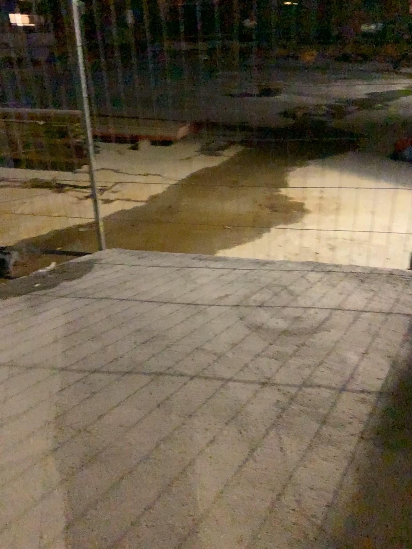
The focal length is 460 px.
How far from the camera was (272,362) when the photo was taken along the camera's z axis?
6.94ft

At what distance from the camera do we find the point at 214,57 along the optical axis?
2688 mm

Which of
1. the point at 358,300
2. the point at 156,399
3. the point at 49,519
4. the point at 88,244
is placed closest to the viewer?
the point at 49,519

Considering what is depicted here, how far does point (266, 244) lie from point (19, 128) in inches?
81.8

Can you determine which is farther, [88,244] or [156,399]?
[88,244]

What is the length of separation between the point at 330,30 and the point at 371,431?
6.76 ft

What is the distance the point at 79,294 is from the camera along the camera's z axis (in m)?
2.86

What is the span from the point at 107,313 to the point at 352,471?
1570 millimetres

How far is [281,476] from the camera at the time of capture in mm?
1567

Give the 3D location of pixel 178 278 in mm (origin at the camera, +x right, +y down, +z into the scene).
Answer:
(-174, 66, 2939)

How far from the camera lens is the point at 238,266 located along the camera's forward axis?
303 centimetres

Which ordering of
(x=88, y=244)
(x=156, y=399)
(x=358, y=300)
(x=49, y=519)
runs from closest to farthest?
(x=49, y=519)
(x=156, y=399)
(x=358, y=300)
(x=88, y=244)

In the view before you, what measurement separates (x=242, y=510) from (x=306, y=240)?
2670 millimetres

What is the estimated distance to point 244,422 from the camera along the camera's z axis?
1798mm

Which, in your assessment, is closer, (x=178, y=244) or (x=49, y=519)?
(x=49, y=519)

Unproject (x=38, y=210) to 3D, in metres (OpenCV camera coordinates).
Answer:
(-1.25, -0.44, 3.42)

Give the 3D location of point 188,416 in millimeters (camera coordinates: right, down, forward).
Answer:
(-66, 600, 1854)

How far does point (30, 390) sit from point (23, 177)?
1.84 metres

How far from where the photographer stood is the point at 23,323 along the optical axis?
8.53ft

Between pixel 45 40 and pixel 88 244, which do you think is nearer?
pixel 45 40

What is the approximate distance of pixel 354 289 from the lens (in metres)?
2.63

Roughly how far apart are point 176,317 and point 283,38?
166cm

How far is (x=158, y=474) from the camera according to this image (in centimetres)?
162
